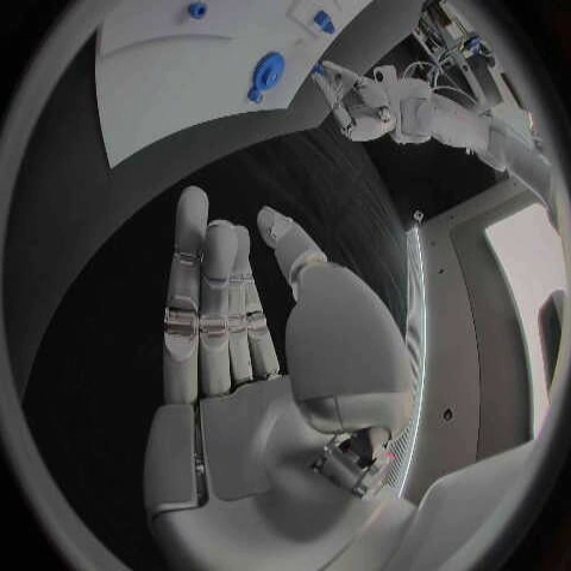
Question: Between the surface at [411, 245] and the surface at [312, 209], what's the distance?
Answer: Roughly 280.4 centimetres in a straight line.

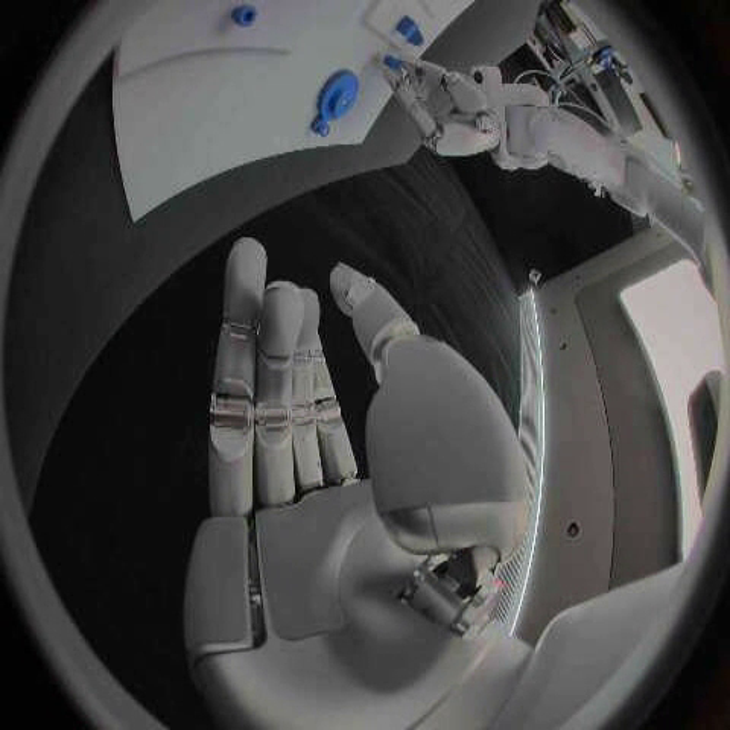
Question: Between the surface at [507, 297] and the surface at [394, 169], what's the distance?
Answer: Roughly 202.4 centimetres in a straight line.

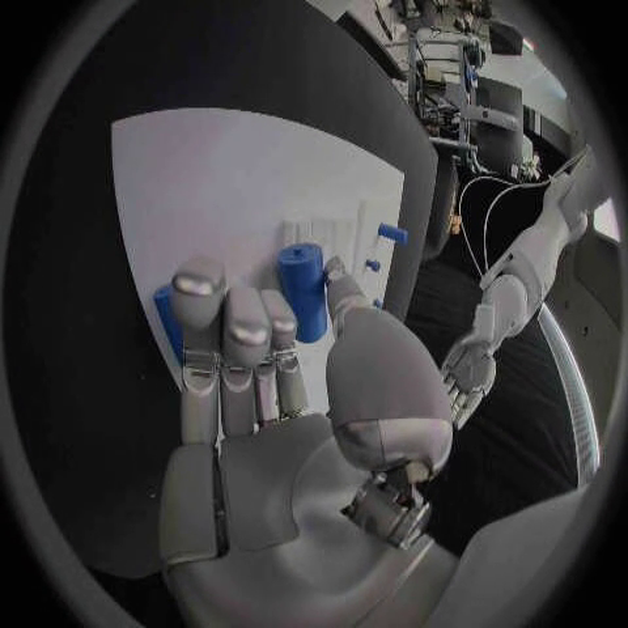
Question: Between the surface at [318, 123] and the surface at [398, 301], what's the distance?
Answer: Roughly 48.7 centimetres in a straight line.

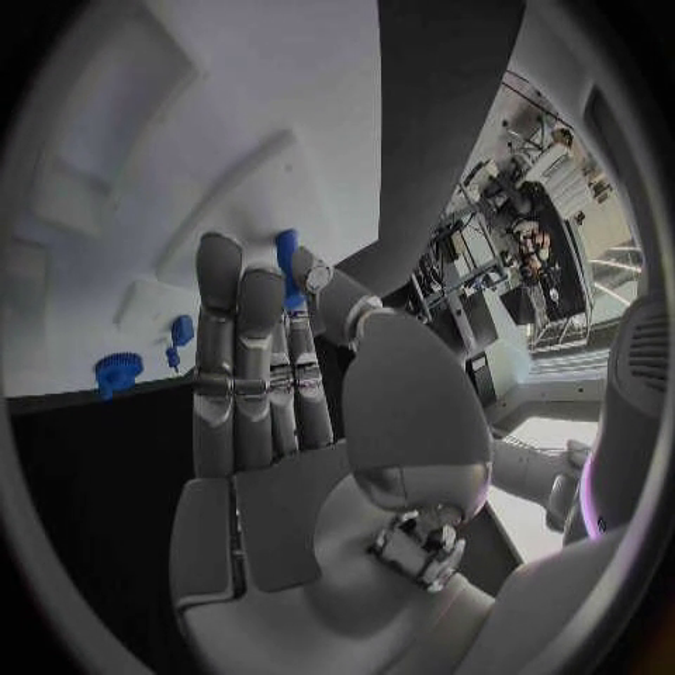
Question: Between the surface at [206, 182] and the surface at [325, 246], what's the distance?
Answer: Roughly 12.7 centimetres in a straight line.

